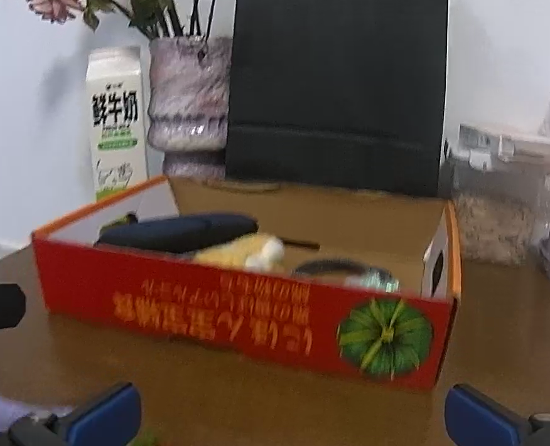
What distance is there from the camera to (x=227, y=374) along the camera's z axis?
299mm

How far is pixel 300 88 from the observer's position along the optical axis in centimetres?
52.4

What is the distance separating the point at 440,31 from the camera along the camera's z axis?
43.4 centimetres

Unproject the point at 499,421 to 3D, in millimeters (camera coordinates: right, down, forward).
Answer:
(52, 45, 92)

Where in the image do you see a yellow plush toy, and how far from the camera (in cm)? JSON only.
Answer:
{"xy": [240, 252], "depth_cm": 35.3}

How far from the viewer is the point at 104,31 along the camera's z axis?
0.720m

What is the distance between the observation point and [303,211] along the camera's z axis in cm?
50.9

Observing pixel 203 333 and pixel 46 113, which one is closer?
pixel 203 333

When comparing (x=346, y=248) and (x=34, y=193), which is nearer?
(x=346, y=248)

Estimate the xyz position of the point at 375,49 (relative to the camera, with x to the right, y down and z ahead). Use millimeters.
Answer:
(106, -191, 476)

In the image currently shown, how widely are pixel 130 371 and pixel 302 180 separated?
0.319 m

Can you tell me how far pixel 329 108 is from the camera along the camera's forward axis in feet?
1.693

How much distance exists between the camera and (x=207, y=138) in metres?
0.574

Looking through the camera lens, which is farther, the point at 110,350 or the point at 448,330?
the point at 110,350

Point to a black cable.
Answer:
[331,268]

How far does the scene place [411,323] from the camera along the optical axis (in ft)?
0.866

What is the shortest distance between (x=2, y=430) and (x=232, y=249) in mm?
215

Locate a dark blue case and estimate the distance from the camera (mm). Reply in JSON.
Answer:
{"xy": [181, 230], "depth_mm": 357}

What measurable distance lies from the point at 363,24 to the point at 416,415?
0.401 meters
